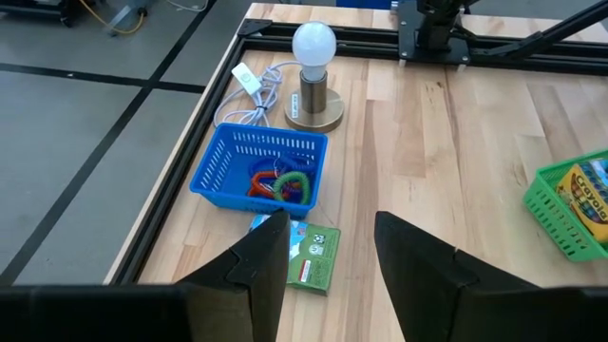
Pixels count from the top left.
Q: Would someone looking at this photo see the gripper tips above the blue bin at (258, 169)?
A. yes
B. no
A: B.
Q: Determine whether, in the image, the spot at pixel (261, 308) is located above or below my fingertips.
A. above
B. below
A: B.
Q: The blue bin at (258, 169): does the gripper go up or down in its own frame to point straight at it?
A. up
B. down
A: B.
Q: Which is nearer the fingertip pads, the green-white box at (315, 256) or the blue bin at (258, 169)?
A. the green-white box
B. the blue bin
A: A.
